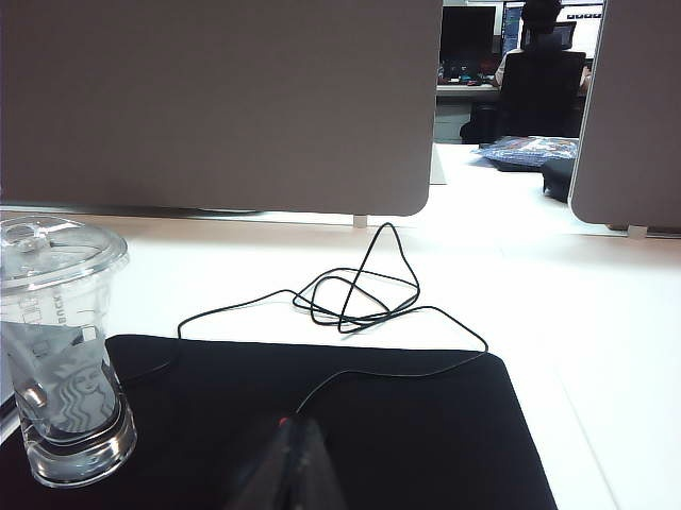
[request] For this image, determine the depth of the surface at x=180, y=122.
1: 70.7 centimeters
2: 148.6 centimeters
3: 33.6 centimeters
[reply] 1
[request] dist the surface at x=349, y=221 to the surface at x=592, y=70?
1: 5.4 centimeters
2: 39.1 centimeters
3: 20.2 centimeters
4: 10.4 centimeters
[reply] 2
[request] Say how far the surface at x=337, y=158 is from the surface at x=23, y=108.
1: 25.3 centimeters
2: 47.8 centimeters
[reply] 2
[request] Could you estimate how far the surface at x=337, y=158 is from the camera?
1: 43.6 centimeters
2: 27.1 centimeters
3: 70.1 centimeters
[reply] 3
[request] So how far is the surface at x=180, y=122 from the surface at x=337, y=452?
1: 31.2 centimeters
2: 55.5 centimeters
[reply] 2
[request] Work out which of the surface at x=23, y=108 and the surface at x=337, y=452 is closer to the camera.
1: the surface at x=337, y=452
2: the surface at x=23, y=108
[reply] 1
